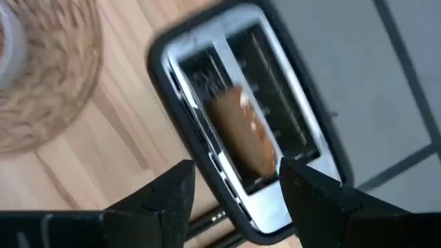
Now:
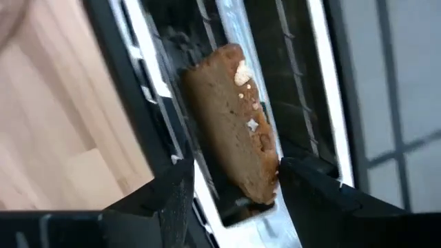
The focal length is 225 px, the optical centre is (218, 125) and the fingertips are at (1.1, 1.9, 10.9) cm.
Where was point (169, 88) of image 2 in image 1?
[202, 113]
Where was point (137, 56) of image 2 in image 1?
[181, 98]
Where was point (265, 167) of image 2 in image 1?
[265, 149]
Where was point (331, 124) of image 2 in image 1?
[306, 118]
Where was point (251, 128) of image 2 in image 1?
[253, 128]
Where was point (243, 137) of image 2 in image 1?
[249, 134]
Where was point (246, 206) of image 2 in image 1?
[261, 182]
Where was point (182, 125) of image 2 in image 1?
[213, 134]
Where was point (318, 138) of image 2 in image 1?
[302, 129]
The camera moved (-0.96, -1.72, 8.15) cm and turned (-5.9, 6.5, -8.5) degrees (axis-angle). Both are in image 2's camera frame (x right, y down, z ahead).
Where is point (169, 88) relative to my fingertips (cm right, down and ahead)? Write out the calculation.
In image 1: (202, 113)
Lens distortion: small, but the point shifts too little to triangulate reliably
Estimated depth ≈ 11.8 cm
Right of the camera = (x − centre x) × depth ÷ focal length = (169 − 218) × 11.8 ÷ 225 = -2.6 cm
Down from the camera = (y − centre y) × depth ÷ focal length = (88 − 125) × 11.8 ÷ 225 = -1.9 cm
From the fingertips = (right, down, depth) − fingertips = (-2.6, -1.9, 11.8) − (1.1, 1.9, 10.9) = (-3.7, -3.8, 0.9) cm
Would closing now pinch that exact spot? no
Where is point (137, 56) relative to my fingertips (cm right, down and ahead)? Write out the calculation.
In image 1: (181, 98)
Lens distortion: small
With the camera's turn undone = (181, 98) rotated by (5.9, -6.5, 8.5) degrees = (160, 66)
Parallax in x = 160 − 137 = 23 px
Pixels from centre = 160 − 218 = -58 px
Depth = (focal length × move right − pixels from centre × move ahead) ÷ parallax = (225 × (-0.96) − (-58) × 8.15) ÷ 23 = (-216 − (-472.7)) ÷ 23 = 256.7 ÷ 23 = 11.2 cm
Right of the camera = (x − centre x) × depth ÷ focal length = (137 − 218) × 11.2 ÷ 225 = -4.0 cm
Down from the camera = (y − centre y) × depth ÷ focal length = (56 − 125) × 11.2 ÷ 225 = -3.4 cm
From the fingertips = (right, down, depth) − fingertips = (-4.0, -3.4, 11.2) − (1.1, 1.9, 10.9) = (-5.1, -5.3, 0.3) cm
Would closing now pinch that exact spot? no
